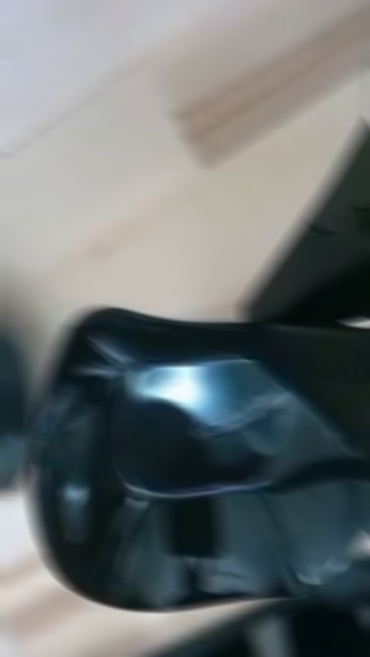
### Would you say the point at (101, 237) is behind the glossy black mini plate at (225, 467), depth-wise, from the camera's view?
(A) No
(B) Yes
B

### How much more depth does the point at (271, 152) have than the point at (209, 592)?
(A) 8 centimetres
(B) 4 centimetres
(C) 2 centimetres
A

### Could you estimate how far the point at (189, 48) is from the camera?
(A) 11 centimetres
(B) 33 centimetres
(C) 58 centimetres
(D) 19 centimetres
D

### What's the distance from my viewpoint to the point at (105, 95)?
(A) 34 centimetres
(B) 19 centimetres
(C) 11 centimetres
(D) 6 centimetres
B

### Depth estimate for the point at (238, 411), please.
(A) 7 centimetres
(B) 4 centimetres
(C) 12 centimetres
C

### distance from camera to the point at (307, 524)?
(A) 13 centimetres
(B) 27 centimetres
A

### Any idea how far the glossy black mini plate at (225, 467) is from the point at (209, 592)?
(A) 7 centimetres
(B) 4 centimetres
B

